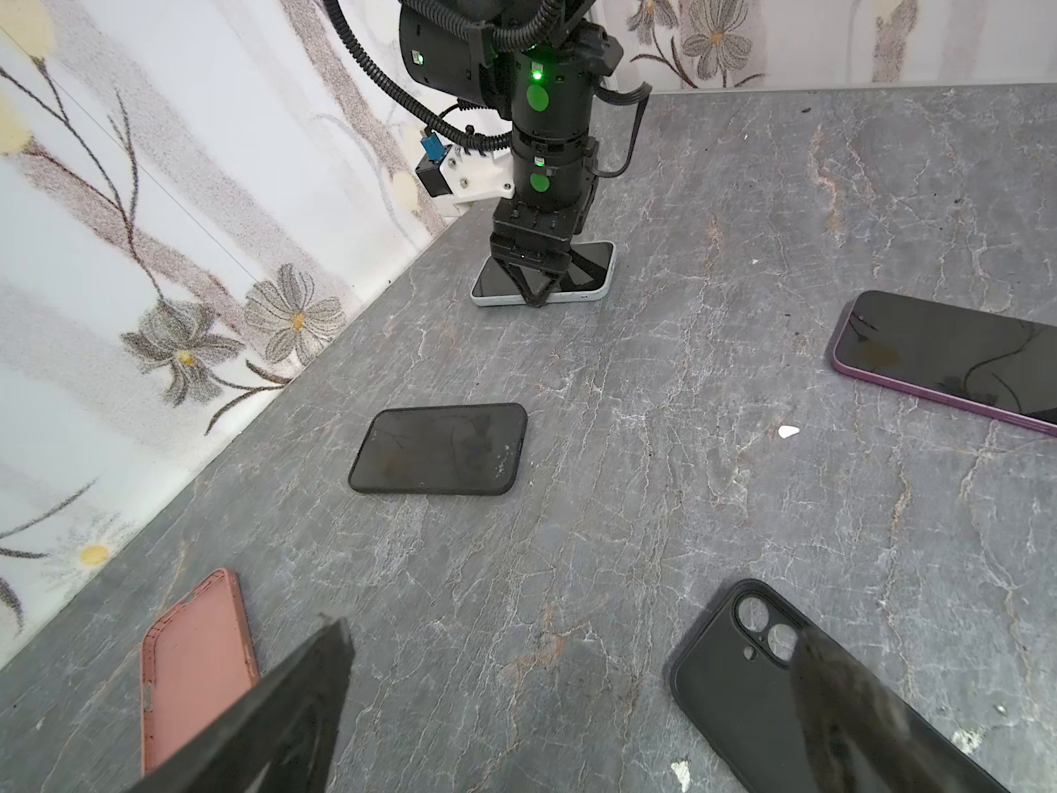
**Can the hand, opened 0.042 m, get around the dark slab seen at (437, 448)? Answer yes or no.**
no

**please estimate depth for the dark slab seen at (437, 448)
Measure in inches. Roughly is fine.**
14 in

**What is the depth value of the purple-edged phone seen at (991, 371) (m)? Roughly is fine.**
0.27 m

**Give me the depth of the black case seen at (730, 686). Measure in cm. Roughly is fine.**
22 cm

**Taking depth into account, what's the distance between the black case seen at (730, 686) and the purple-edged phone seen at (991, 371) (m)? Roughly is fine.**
0.24 m

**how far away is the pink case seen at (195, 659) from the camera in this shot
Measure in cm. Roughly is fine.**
33 cm

